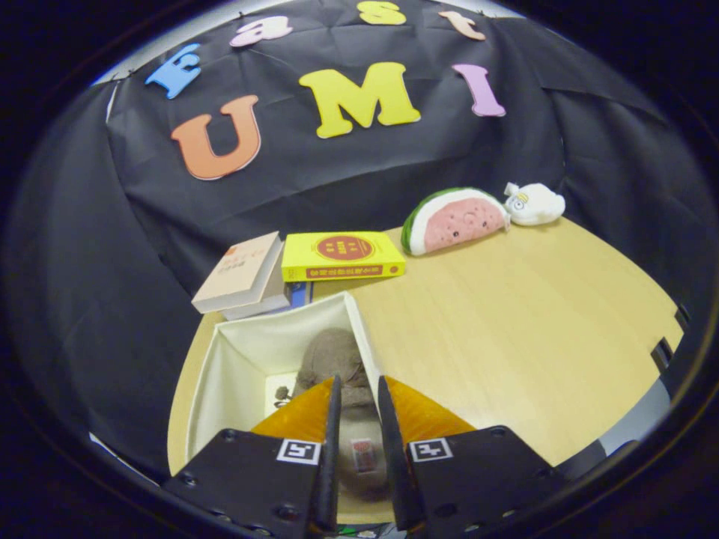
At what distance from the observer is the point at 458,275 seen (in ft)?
1.637

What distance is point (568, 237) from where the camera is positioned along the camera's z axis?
0.535 m

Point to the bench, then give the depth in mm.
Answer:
[517,337], 314 mm

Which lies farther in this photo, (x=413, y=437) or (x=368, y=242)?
(x=368, y=242)

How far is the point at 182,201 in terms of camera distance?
26.56 inches

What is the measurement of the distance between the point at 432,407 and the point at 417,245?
1.677ft

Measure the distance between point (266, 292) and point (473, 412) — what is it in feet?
1.426

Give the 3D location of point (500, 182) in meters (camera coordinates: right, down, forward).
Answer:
(0.586, -0.422, 0.818)

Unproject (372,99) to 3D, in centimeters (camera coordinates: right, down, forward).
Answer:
(3.8, -64.7, 59.8)

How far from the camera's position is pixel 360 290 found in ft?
1.714

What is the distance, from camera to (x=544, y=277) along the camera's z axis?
0.420 m

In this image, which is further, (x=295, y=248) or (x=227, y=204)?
(x=227, y=204)

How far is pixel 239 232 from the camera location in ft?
2.584

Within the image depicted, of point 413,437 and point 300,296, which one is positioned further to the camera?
point 300,296

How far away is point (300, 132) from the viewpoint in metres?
0.640

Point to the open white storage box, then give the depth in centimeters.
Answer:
(231, 374), 26.3 centimeters

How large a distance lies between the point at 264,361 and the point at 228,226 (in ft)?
2.132

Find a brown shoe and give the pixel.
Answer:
(338, 359)

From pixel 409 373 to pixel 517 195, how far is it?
0.658 m

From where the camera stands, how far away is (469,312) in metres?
0.394
